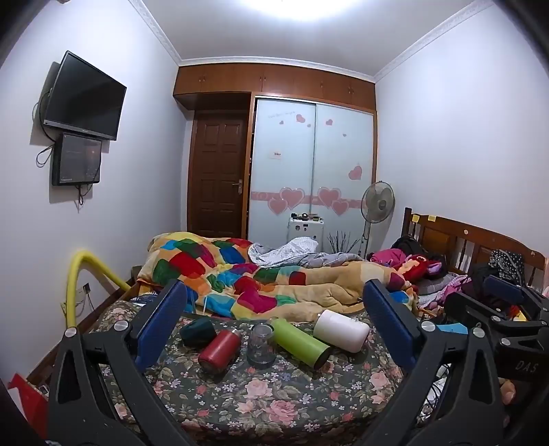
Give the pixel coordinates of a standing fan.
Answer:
(377, 202)

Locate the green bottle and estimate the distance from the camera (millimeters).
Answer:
(302,343), 427 millimeters

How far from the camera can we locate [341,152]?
7.739ft

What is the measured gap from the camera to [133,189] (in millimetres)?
1639

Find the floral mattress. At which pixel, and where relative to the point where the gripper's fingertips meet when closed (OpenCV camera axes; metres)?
(274, 401), offset (-0.001, 0.329, 0.178)

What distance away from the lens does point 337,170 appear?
7.859ft

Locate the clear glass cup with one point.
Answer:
[260, 345]

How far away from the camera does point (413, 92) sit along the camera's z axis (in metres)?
1.44

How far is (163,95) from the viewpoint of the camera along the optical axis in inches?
73.77

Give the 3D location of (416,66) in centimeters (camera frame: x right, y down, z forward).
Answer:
(137.6, -151.0, 127.8)

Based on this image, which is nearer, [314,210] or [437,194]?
[437,194]

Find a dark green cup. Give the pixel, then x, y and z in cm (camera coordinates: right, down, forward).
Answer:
(198, 331), at (-18.7, 26.9, 44.0)

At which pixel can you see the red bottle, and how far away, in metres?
[219, 349], 0.392 metres

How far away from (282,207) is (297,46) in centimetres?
192.3

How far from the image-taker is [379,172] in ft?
7.61

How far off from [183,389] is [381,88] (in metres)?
3.09

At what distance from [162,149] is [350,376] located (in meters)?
2.63

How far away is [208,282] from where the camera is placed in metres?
0.91

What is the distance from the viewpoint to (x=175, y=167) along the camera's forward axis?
2.62 metres

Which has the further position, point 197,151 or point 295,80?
point 197,151

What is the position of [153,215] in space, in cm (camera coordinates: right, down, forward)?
(-137.7, -6.5, 210.6)

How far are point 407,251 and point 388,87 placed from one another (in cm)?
192.8
